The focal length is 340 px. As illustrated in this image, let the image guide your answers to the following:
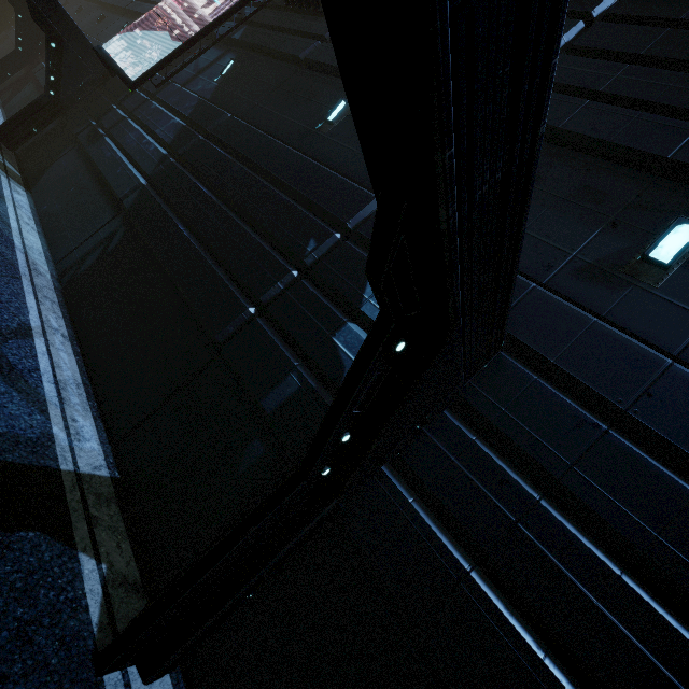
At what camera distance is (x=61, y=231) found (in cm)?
927

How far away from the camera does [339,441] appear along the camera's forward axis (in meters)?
3.14

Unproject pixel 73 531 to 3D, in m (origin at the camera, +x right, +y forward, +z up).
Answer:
(-3.04, 3.87, -2.10)

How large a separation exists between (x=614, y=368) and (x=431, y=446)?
6.62 ft

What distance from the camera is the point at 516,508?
10.6ft

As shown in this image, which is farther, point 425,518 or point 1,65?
point 1,65

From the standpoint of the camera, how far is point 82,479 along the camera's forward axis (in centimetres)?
449

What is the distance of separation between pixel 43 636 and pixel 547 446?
4824 mm

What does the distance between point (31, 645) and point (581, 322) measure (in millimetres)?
5955

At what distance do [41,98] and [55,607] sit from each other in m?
17.4

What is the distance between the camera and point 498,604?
298 centimetres

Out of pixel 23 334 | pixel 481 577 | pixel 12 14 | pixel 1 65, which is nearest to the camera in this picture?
pixel 481 577

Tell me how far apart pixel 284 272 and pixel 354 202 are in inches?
67.3

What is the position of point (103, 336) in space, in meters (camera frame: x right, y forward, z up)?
(-4.66, 6.68, 0.16)

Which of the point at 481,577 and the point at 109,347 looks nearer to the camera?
the point at 481,577

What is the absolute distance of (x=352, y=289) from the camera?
504 cm

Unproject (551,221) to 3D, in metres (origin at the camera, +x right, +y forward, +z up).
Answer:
(2.87, 4.77, 1.71)

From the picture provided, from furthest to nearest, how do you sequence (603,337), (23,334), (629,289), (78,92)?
(78,92) > (23,334) > (629,289) > (603,337)

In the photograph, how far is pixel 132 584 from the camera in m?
3.98

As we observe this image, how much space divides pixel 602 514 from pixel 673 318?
233 cm

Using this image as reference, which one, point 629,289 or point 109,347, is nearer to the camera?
point 629,289

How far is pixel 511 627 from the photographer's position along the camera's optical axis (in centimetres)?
288

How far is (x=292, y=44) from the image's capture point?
9.64 metres
